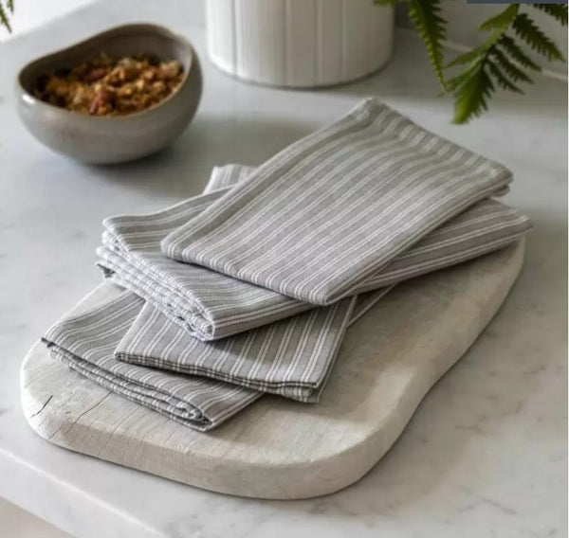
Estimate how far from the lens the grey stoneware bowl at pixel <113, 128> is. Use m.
1.099 m
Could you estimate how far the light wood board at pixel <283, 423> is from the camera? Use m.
0.899 m
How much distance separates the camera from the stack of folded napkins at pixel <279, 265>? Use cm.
95.0 cm
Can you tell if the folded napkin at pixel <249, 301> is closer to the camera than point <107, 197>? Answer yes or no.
Yes
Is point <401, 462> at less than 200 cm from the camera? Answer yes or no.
Yes
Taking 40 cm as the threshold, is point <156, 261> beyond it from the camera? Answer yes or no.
Yes
